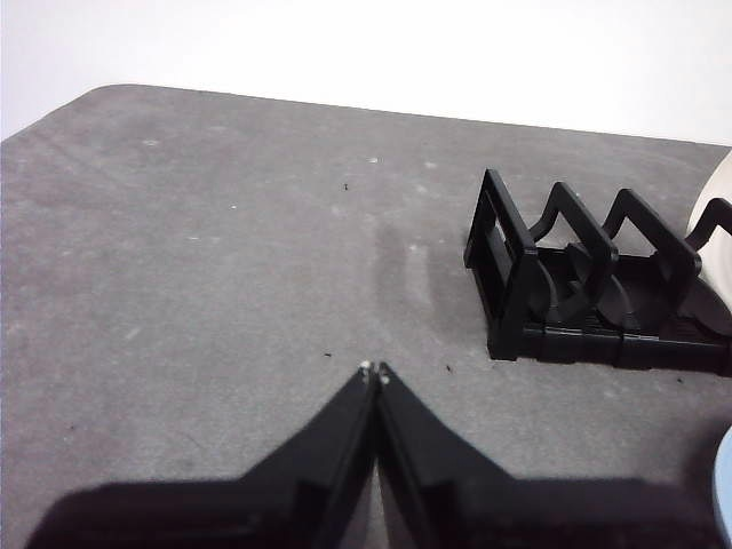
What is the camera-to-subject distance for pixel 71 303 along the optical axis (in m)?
0.31

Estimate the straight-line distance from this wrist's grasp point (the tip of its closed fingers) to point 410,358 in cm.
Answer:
17.9

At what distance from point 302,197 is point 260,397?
0.792 ft

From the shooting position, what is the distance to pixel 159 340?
0.973 ft

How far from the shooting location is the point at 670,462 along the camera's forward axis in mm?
267

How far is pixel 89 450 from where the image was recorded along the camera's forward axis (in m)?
0.23

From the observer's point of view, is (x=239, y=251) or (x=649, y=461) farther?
(x=239, y=251)

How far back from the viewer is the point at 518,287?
294 mm

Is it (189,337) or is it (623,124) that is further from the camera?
(623,124)

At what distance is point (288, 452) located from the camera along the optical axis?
87 mm

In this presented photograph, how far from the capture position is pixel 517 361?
1.044 ft

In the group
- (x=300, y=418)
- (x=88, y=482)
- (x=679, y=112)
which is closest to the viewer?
(x=88, y=482)

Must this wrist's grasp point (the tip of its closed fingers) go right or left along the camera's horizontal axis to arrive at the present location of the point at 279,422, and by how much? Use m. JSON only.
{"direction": "left", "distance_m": 0.047}

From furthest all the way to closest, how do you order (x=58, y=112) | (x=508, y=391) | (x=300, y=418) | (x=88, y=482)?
1. (x=58, y=112)
2. (x=508, y=391)
3. (x=300, y=418)
4. (x=88, y=482)

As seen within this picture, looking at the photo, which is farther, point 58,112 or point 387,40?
point 387,40

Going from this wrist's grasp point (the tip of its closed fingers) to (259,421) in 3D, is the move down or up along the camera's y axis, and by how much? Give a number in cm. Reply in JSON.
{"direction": "down", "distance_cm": 4.6}

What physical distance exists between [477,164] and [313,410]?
41.1 centimetres

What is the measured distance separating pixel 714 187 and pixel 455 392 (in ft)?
0.94

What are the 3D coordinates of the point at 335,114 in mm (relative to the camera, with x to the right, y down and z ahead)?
(-52, -213, 691)

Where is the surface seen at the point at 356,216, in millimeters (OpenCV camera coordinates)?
(-16, -51, 452)

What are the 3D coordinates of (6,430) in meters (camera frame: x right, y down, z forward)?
(-0.168, 0.071, 0.237)

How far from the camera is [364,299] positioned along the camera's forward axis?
1.154 ft

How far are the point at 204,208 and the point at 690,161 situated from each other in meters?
0.62

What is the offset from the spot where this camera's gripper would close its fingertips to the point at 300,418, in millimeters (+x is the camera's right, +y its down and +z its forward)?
(-37, 45, 129)

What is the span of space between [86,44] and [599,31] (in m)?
0.67

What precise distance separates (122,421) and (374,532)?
129 mm

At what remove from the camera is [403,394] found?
11.1 cm
